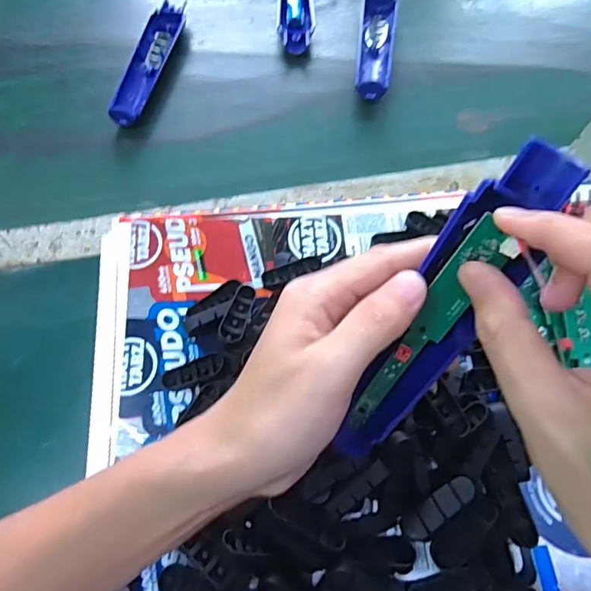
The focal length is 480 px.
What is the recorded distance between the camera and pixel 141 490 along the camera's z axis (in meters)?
0.218

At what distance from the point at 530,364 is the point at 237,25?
1.587 ft

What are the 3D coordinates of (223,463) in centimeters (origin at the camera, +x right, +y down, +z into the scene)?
(-3.1, 6.7, 20.9)

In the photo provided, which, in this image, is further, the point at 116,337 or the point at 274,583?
the point at 116,337

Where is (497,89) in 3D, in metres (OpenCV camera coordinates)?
(0.200, -0.209, 0.464)

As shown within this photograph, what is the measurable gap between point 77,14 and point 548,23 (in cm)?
53.2

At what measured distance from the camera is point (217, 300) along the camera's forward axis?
1.191 ft

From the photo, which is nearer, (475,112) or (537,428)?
(537,428)

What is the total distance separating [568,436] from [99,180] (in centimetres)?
40.2

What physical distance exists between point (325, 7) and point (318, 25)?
0.037 m

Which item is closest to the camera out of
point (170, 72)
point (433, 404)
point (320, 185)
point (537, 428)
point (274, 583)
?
point (537, 428)

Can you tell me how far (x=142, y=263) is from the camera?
373 millimetres

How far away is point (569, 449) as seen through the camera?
0.181 m

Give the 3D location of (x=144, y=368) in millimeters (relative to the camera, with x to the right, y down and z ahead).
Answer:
(-111, 49, 353)

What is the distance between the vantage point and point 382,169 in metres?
0.459

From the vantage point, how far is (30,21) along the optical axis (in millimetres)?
502

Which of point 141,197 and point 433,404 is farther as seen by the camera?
point 141,197

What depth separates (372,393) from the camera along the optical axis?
26.5 centimetres

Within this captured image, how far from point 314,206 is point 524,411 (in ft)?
0.828

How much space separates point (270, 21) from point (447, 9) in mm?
206

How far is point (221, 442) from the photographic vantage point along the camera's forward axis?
0.212m

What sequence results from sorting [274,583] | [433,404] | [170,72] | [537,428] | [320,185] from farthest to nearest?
[170,72] > [320,185] > [433,404] > [274,583] > [537,428]

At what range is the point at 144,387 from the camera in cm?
34.8
